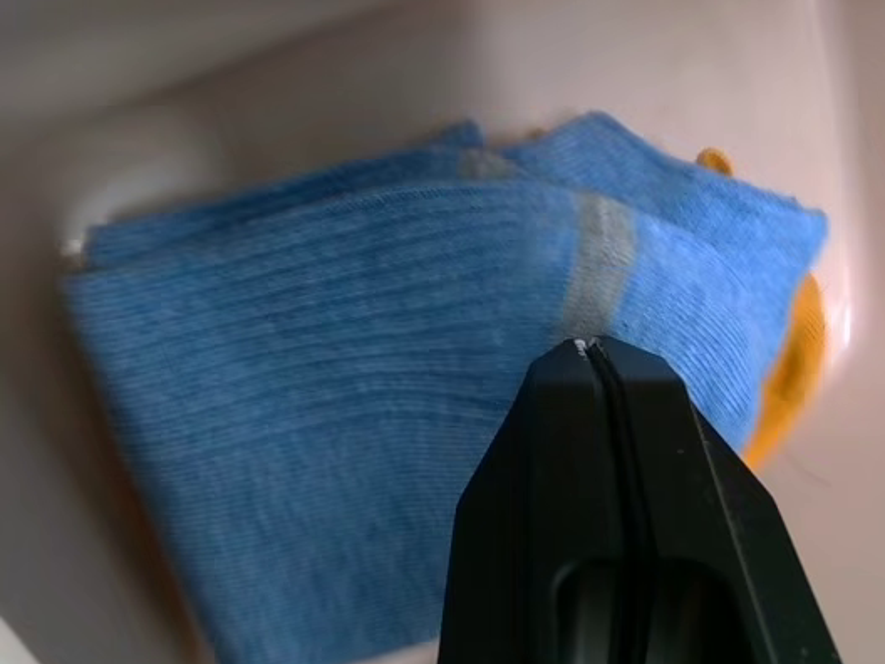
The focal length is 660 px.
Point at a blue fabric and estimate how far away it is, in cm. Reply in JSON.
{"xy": [310, 344], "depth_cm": 9.9}
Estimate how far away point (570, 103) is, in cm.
15.4
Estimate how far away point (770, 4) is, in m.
0.183
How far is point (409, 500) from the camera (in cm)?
10.5
